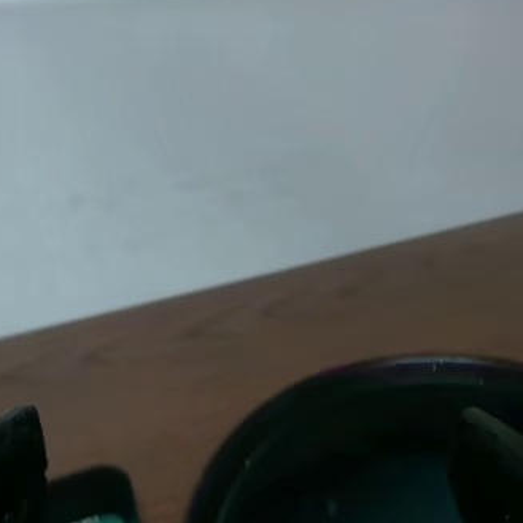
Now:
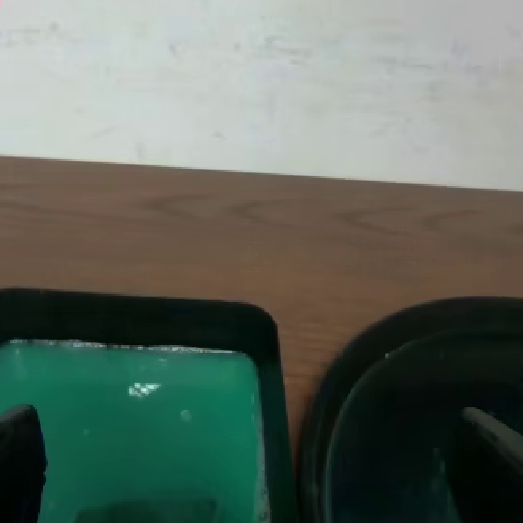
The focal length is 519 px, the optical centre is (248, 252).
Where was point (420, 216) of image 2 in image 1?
[257, 309]
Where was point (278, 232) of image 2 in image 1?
[129, 369]
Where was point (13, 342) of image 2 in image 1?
out of view
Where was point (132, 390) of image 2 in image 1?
out of view
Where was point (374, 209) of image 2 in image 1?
[215, 315]
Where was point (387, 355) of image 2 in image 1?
[245, 461]
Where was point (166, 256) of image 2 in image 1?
hidden
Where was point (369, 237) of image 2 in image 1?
[215, 345]
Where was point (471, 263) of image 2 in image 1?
[307, 339]
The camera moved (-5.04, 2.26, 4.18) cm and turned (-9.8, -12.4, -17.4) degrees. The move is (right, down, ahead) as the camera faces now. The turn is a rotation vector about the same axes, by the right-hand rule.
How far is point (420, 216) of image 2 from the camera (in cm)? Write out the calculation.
Same point in image 1: (257, 309)
Lens distortion: small
Without the rotation = (257, 309) rotated by (9.8, 12.4, 17.4) degrees = (365, 239)
Disparity in x = 365 − 420 = -55 px
Pixels from centre = 365 − 248 = 117 px
Depth = (focal length × move right − pixels from centre × move ahead) ÷ disparity = (519 × (-5.04) − 117 × 4.18) ÷ (-55) = (-2615.76 − 489.06) ÷ (-55) = -3104.82 ÷ (-55) = 56.5 cm
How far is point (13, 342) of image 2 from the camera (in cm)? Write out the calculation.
Same point in image 1: out of view, so can't triangulate
Estimated depth ≈ 32.6 cm
